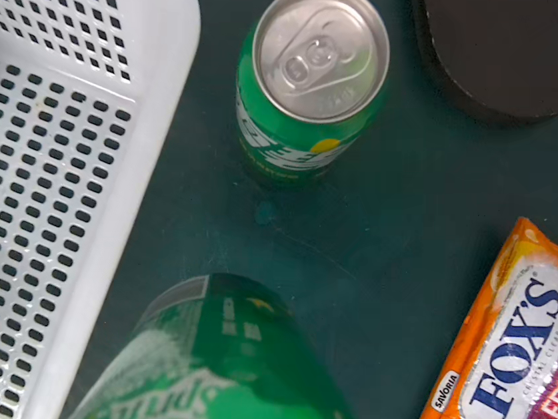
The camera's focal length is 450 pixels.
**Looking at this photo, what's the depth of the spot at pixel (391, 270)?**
30.9 cm

